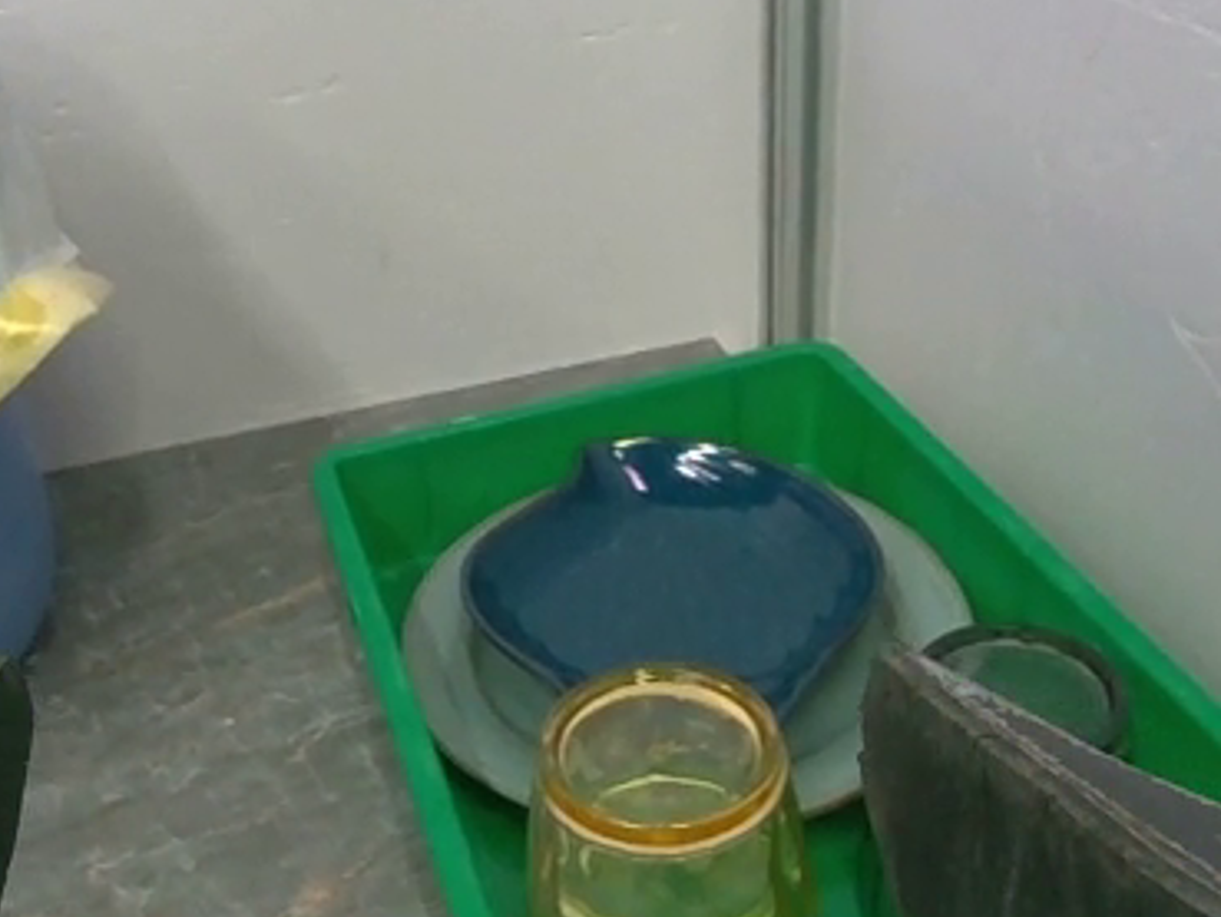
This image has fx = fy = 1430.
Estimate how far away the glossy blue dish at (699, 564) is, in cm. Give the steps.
True span ≈ 15.9 cm
Opposite edges: (475, 548), (879, 591)
Apparent span = √((879 − 475)² + (591 − 548)²) = 406 px
Depth = focal length × true span / apparent span = 1430 × 15.9 / 406 = 56.0 cm
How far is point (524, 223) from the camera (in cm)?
75.0
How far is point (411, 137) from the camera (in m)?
0.71
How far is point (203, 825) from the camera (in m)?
0.54
